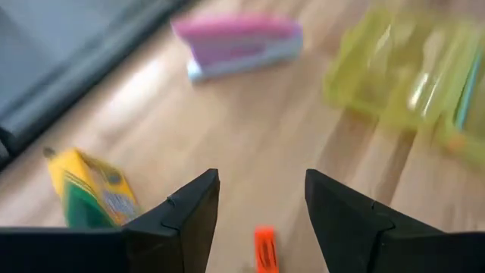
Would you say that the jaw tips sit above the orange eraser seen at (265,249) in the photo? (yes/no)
Yes.
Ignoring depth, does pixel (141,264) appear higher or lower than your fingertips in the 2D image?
Lower.
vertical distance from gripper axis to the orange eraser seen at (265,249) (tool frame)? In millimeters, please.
Down: 130 millimeters.
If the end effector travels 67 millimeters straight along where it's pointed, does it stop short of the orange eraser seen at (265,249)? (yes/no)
Yes.
